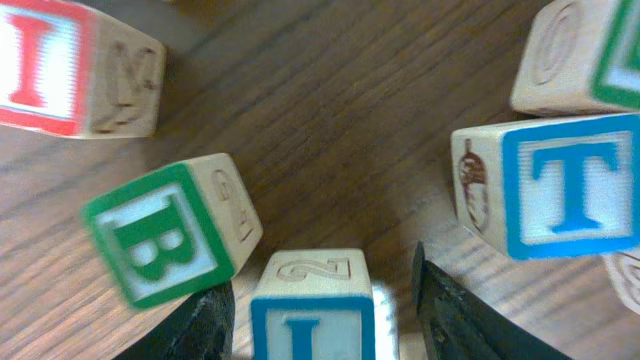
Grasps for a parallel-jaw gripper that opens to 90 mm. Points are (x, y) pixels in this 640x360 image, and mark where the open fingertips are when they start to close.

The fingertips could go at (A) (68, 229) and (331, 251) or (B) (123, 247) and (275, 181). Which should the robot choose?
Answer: B

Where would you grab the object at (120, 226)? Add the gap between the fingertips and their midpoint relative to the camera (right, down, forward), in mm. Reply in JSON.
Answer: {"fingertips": [[86, 254], [311, 160]], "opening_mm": 77, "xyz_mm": [-37, 9, 97]}

